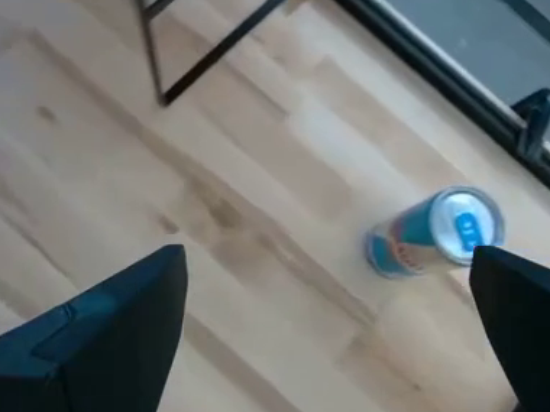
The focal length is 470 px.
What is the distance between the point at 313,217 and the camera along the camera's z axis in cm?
42.6

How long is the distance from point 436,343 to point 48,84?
411 millimetres

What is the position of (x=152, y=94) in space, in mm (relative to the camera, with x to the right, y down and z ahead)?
(-110, -101, 431)

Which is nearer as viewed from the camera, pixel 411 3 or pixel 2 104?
pixel 2 104

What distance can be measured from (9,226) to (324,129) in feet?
0.924

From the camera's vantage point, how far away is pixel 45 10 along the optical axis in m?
0.435

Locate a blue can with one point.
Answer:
(433,239)

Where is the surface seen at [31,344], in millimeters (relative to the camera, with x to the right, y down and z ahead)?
(-33, 19, 65)

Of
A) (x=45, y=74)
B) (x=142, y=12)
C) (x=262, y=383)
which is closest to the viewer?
(x=142, y=12)

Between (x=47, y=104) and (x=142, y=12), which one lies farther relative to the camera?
(x=47, y=104)

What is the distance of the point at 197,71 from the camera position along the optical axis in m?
0.440

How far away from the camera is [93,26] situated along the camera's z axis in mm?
437

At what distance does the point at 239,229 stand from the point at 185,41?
0.611 feet

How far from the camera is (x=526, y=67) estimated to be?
150.4cm

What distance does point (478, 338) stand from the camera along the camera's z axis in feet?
1.380

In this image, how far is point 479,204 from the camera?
0.304 meters

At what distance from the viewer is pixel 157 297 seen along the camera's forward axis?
0.290 ft

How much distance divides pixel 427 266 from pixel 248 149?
191 millimetres
